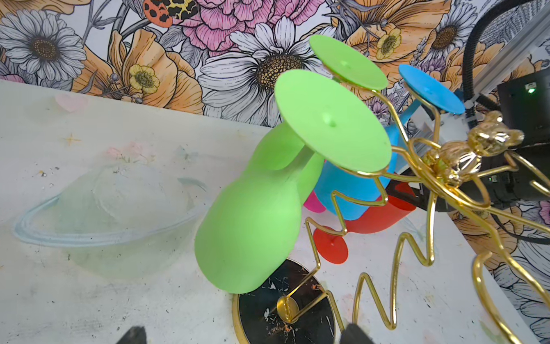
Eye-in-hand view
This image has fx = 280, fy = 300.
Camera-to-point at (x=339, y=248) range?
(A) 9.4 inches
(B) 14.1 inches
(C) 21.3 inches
C
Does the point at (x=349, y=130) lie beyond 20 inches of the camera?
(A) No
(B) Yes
A
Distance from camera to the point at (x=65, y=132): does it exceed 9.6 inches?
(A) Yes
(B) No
A
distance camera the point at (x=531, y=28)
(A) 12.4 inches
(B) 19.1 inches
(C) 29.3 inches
C
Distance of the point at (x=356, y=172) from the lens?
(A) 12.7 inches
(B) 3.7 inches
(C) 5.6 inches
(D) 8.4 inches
C
